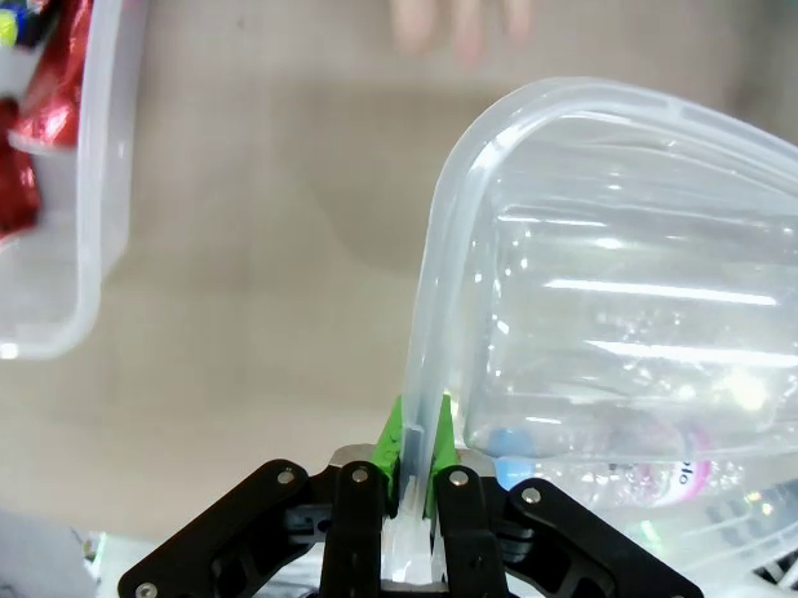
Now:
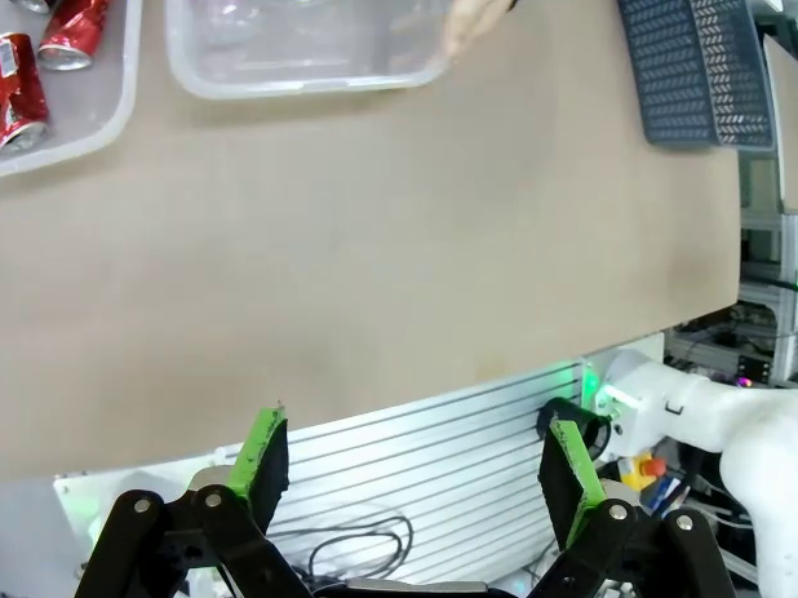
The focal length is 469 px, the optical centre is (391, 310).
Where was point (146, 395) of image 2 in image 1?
[151, 498]
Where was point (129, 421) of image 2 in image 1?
[133, 511]
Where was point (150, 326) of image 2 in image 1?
[158, 448]
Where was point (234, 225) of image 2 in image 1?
[259, 377]
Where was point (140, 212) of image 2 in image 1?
[149, 341]
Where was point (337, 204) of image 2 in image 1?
[391, 375]
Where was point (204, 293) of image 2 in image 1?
[218, 434]
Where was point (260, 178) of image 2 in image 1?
[298, 332]
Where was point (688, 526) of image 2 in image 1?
on the gripper
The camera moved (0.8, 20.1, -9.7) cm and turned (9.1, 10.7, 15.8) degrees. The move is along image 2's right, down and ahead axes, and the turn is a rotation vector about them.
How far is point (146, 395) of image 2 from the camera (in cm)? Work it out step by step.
In image 1: (151, 498)
Lens distortion: too large to triangulate
Estimated depth: about 37.7 cm
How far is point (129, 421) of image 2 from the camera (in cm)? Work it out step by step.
In image 1: (133, 511)
Lens distortion: too large to triangulate
Estimated depth: about 37.3 cm
